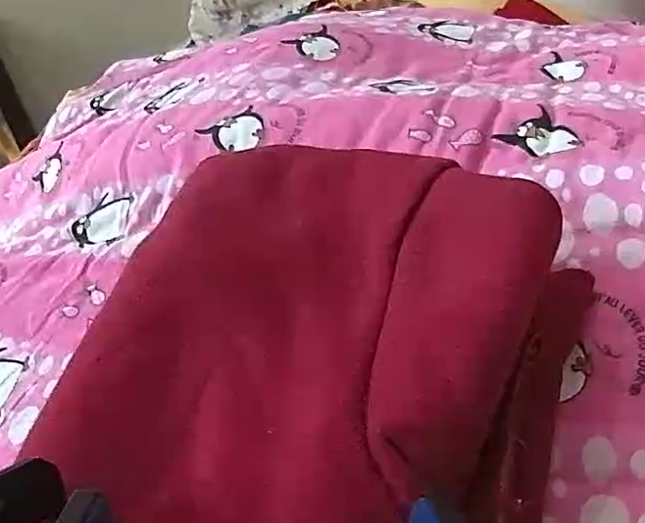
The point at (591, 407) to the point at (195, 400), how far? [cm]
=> Approximately 13.8 cm.
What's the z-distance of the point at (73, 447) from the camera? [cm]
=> Approximately 17.6 cm.
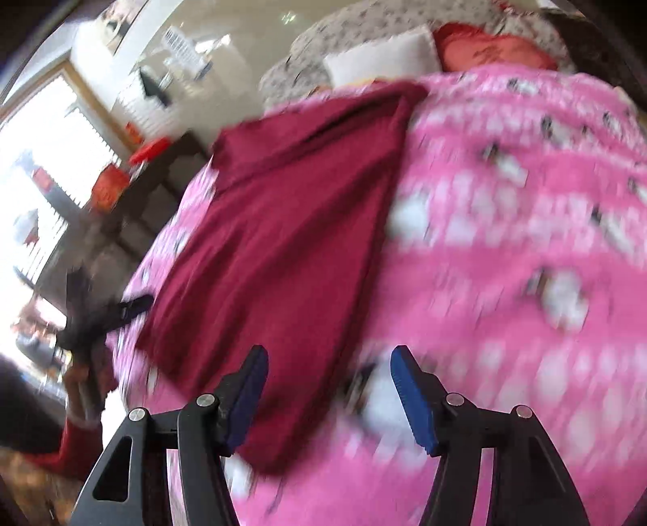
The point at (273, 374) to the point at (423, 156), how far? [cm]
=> Approximately 20.7 cm.
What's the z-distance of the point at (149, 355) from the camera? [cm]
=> Approximately 25.4 cm.
